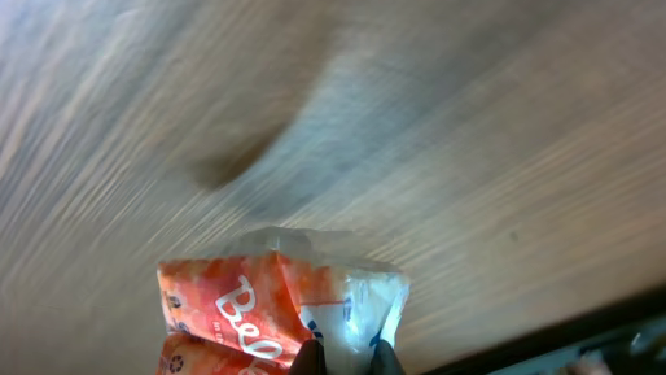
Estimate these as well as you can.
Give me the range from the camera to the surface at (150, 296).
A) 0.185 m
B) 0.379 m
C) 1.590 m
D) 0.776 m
A

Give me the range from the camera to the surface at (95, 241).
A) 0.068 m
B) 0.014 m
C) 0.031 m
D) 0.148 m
D

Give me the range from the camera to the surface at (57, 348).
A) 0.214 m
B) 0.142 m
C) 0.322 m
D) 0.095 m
A

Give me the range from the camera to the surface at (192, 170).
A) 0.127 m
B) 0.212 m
A

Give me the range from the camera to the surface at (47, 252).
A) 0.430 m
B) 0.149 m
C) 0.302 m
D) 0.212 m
B

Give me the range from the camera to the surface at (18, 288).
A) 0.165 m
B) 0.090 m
A

